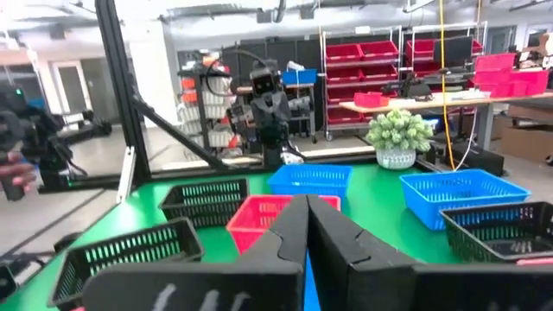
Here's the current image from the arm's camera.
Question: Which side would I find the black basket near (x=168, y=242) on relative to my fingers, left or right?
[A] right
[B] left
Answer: B

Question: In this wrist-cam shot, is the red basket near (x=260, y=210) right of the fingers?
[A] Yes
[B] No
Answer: B

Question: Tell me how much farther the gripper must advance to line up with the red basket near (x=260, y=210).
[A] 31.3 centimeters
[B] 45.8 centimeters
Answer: A

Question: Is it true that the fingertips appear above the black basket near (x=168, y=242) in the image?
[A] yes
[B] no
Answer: A

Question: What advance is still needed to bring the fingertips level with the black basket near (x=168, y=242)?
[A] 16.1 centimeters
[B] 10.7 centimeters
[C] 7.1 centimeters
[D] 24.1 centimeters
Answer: D

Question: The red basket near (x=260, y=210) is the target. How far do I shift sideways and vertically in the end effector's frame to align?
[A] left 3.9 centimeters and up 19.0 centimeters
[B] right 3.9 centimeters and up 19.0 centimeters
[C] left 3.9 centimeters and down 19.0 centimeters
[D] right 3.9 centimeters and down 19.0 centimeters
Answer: C

